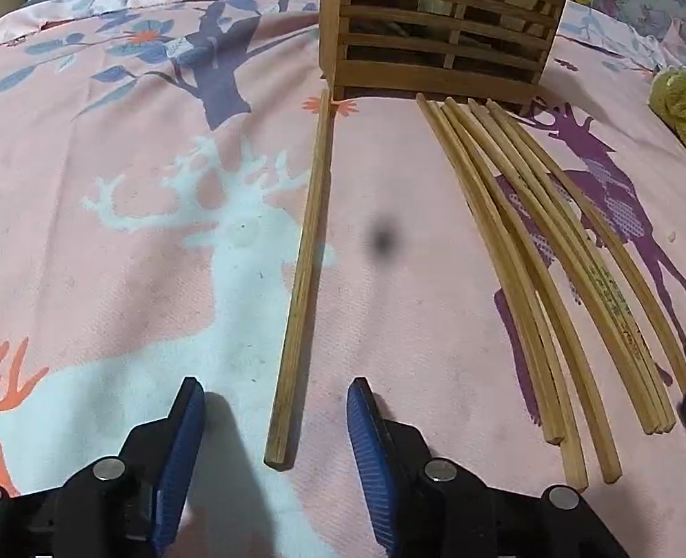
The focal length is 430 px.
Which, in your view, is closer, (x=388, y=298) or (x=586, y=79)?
(x=388, y=298)

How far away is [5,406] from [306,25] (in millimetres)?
324

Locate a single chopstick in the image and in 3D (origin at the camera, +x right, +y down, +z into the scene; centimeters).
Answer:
(303, 283), at (-1.4, 0.2, 15.0)

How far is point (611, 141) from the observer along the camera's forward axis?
0.813ft

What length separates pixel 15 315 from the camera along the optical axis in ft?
0.399

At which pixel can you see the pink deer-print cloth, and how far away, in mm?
(34, 228), 146 mm

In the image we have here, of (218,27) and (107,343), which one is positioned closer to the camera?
(107,343)

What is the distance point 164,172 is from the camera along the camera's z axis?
17.4 centimetres

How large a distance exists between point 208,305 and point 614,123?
34.1 centimetres

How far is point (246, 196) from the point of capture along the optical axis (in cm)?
17.1

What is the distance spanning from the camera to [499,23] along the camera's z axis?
0.694ft

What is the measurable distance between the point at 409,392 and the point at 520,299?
62 mm

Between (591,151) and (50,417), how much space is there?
32.2 cm

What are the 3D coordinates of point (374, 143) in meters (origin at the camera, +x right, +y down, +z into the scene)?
(0.017, -0.068, 0.207)

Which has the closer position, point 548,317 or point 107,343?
point 107,343

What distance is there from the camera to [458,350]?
144mm

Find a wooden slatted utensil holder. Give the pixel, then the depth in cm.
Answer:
(445, 14), 20.5 cm

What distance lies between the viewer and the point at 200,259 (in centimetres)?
15.0

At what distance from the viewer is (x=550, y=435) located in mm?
128

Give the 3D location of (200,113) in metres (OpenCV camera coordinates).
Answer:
(-0.073, -0.089, 0.204)
